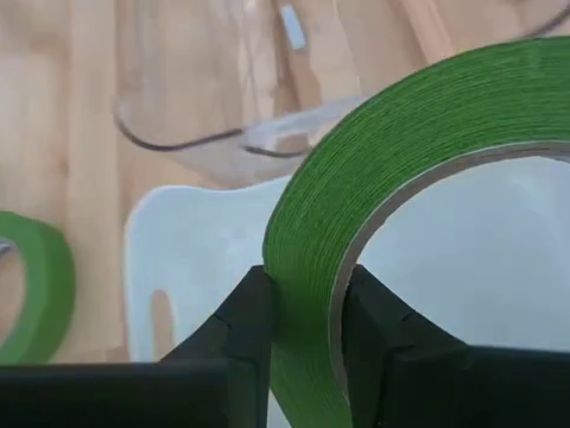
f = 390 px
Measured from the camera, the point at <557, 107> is 0.075 metres away.
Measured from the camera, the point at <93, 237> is 0.266 metres away.
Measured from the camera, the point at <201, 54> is 0.285 metres away.
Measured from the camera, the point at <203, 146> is 0.262 metres away.
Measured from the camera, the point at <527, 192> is 0.197 metres away.
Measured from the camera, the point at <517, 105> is 0.076 metres away.
